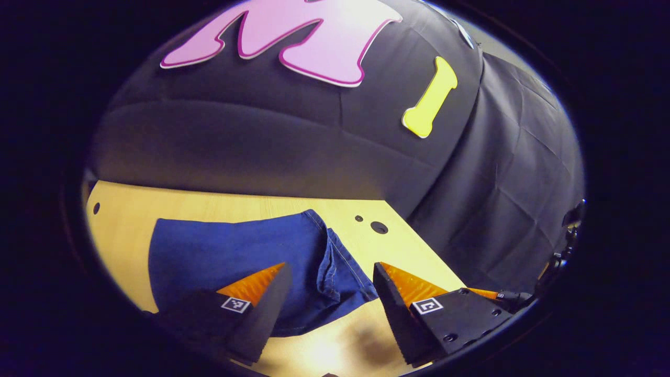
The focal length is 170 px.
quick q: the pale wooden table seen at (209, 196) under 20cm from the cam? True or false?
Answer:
False.
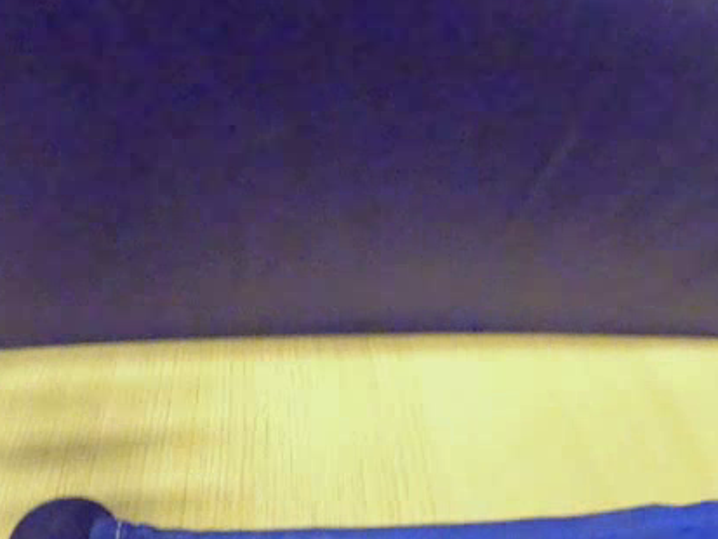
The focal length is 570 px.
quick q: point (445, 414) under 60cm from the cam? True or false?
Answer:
True.
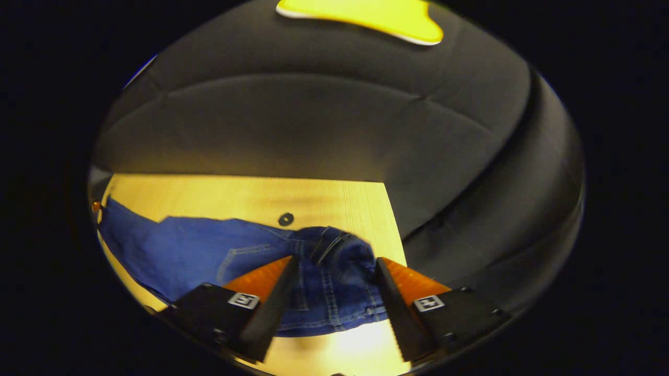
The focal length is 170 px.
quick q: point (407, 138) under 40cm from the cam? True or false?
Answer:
True.
